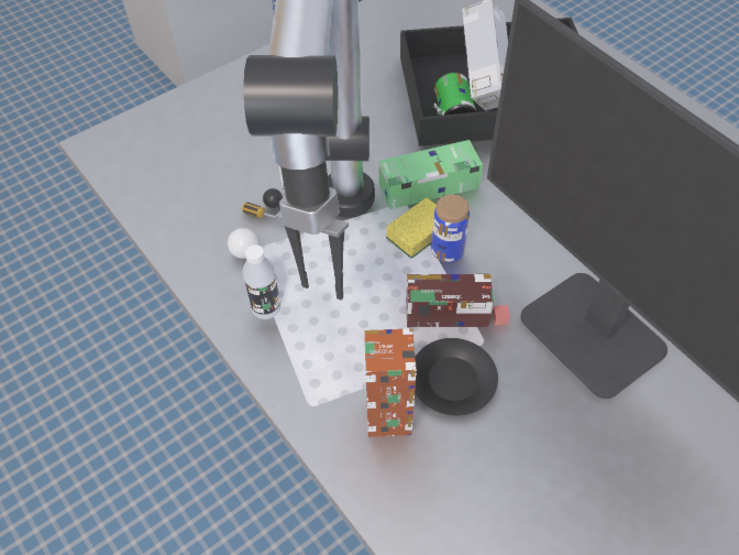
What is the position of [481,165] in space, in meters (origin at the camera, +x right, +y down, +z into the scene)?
(0.220, -0.220, 1.509)

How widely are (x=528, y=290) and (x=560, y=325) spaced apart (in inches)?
3.76

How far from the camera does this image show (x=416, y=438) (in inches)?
48.88

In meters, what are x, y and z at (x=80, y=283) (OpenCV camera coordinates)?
(-0.901, 0.019, 2.402)

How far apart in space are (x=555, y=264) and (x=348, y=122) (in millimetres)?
472

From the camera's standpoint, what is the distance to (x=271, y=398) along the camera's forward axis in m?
1.29

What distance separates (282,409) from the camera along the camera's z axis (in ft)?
4.19

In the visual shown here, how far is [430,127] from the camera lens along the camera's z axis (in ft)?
5.24

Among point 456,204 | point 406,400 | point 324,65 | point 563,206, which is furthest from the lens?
point 456,204

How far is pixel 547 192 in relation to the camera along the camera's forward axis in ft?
4.10

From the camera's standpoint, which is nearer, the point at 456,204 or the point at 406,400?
the point at 406,400

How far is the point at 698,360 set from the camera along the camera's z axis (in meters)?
1.14

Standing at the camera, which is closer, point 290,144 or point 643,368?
point 290,144

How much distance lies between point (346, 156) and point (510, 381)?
0.50 metres

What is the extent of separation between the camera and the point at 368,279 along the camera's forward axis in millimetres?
1431

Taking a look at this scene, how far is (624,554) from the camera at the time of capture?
112.8 cm

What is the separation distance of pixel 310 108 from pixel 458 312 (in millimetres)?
644
